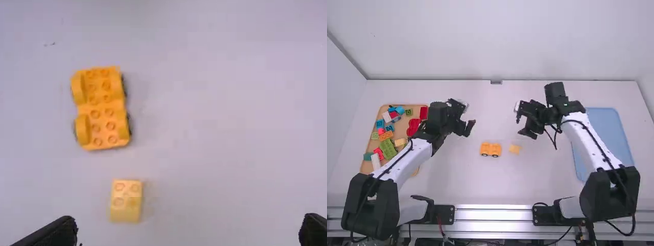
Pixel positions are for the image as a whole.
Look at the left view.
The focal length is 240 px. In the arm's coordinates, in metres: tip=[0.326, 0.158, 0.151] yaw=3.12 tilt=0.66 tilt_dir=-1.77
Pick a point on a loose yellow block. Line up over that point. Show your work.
Loose yellow block: at (125, 201)
Where the gripper would land: (168, 202)
Offset right in the picture: about -0.047 m
Offset up in the picture: about 0.004 m
Picture right, in the arm's axes = (cos(yaw), sin(yaw)) = (cos(3.12), sin(3.12)) = (-1.000, 0.022)
Picture up, in the arm's axes = (-sin(yaw), cos(yaw)) = (-0.022, -1.000)
Move = offset right * picture right + offset up * picture up = -0.047 * (-1.000, 0.022) + 0.004 * (-0.022, -1.000) = (0.047, -0.005) m
Goal = tip + move = (0.326, 0.158) + (0.047, -0.005) = (0.373, 0.153) m
Distance to move = sqrt(0.047^2 + (-0.005)^2) = 0.047 m
Already lined up (within 0.02 m)? 0.047 >= 0.02, so no
